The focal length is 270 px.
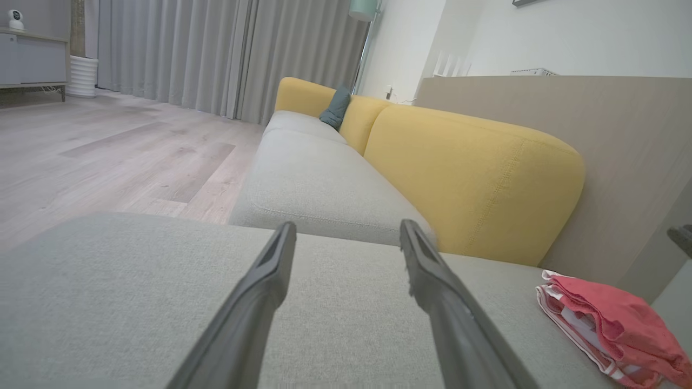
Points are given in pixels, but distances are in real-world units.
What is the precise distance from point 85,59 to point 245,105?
1560 millimetres

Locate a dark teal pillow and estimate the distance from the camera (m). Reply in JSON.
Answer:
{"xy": [335, 108], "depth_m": 2.385}

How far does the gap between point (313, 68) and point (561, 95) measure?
3136 millimetres

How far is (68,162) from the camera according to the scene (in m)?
1.20

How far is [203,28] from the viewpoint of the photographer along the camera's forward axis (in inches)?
116.87

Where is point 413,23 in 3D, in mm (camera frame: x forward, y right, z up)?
(2060, 540, 1454)

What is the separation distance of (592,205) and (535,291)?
1.409 feet

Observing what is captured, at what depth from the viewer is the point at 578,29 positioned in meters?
1.08

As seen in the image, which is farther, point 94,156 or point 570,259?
point 94,156

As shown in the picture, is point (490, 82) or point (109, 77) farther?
point (109, 77)

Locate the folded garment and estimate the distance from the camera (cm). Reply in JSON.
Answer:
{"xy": [611, 330], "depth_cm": 31.5}

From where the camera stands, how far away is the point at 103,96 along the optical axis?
8.755 feet

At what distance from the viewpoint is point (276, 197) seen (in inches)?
25.61

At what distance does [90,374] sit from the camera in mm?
188

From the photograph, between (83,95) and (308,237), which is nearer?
(308,237)

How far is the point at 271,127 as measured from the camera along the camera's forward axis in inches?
66.48

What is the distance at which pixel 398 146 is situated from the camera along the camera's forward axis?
1229 mm

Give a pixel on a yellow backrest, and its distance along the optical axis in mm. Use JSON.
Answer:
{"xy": [471, 178], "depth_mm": 737}

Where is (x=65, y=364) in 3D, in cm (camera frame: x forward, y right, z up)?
(19.0, -21.8, -12.3)

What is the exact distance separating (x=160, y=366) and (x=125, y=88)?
13.331 feet
